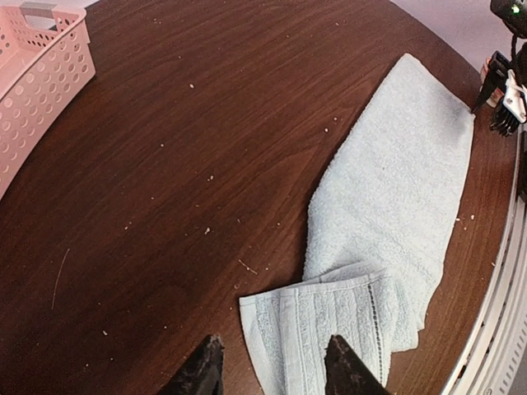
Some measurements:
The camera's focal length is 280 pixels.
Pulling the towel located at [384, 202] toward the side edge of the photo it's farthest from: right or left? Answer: Left.
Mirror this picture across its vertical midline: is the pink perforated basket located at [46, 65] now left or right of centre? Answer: Right.
